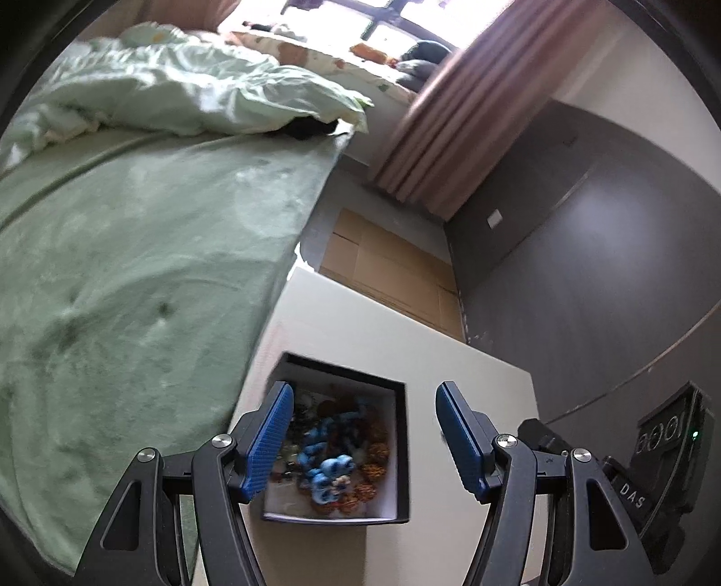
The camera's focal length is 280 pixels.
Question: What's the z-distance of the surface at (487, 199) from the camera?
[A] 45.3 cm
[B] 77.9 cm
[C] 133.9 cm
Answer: [C]

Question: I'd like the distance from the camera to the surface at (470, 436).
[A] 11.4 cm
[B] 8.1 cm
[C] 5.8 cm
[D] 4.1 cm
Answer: [B]

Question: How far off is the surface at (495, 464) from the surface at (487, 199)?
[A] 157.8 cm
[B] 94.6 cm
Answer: [A]

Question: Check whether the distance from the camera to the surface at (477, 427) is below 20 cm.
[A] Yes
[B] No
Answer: [A]

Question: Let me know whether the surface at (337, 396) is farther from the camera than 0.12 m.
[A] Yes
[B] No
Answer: [A]

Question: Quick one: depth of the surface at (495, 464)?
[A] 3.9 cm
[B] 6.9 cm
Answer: [B]

